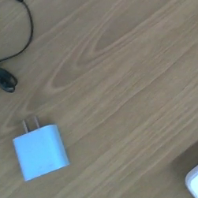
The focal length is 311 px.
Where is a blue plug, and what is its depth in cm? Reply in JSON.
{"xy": [40, 152], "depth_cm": 29.0}
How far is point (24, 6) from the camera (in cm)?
34.5
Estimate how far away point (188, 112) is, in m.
0.304
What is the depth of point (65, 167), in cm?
31.2
